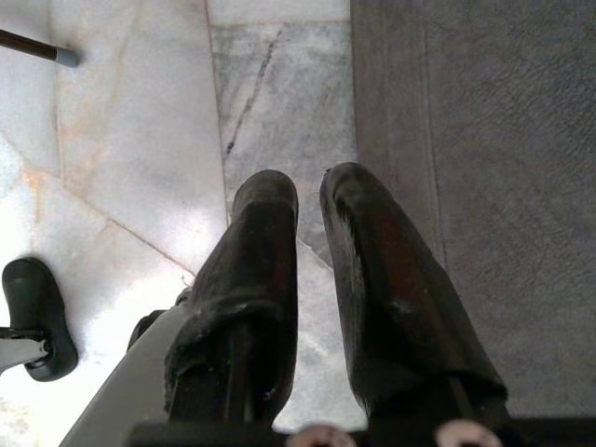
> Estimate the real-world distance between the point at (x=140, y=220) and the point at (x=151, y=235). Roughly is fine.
3 cm
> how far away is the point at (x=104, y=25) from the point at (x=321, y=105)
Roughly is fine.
38 cm
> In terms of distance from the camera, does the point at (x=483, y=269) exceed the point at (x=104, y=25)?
No
